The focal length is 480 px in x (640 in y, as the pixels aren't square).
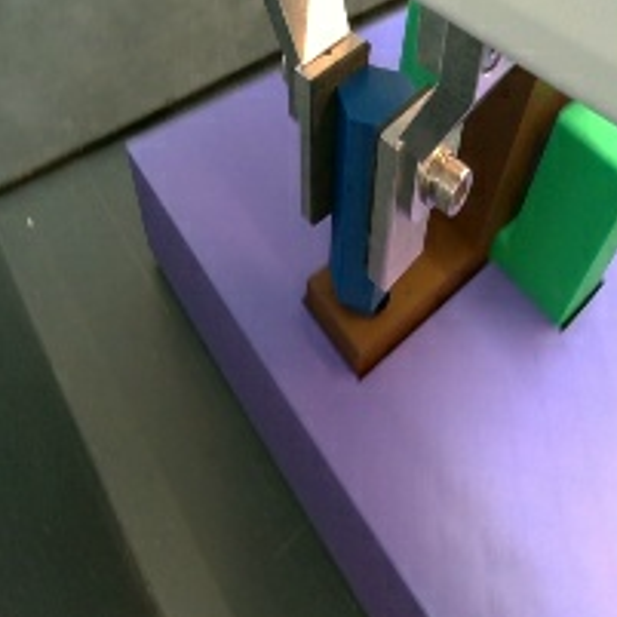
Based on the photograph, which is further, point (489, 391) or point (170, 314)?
point (170, 314)

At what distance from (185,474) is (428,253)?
0.121 meters

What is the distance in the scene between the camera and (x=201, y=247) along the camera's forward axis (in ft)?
0.630

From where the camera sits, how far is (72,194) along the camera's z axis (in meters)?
0.279

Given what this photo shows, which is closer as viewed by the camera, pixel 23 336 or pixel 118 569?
pixel 118 569

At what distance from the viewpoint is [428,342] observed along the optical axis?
0.573 ft

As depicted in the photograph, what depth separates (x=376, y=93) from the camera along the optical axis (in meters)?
0.133

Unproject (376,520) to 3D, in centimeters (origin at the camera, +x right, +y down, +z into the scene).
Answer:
(2.0, 4.8, 14.4)

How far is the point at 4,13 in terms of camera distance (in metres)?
0.267

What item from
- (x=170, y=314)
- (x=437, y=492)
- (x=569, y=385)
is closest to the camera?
(x=437, y=492)

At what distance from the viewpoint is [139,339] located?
0.771 ft

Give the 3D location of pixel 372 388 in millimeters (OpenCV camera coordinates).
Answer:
(22, 21, 165)

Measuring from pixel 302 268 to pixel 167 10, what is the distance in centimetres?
19.6

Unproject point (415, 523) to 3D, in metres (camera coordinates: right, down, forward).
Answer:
(0.033, 0.049, 0.143)

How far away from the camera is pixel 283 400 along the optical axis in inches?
6.49

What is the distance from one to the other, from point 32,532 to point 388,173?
124 mm

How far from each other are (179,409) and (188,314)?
3.7 centimetres

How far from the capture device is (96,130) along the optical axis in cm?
29.3

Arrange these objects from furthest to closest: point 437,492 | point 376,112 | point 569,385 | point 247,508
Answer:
point 247,508
point 569,385
point 437,492
point 376,112

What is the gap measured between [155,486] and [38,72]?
194 millimetres

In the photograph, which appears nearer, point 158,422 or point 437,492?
point 437,492

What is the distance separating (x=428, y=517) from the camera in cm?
14.4

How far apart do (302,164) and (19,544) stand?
0.110 meters
